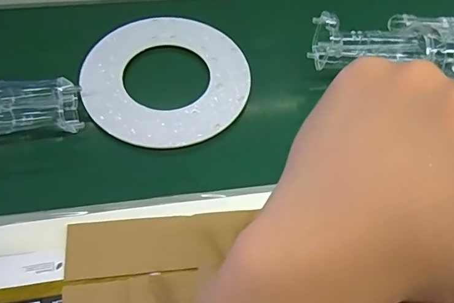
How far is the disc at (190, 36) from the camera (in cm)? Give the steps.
Endpoints: (79, 82), (251, 82)
Physical size ≈ 20.3 cm
Size in the image = 251 - 79 = 172 px
Focal length ≈ 420 px
Distance = focal length × physical size / size in the image = 420 × 20.3 / 172 = 49.6 cm
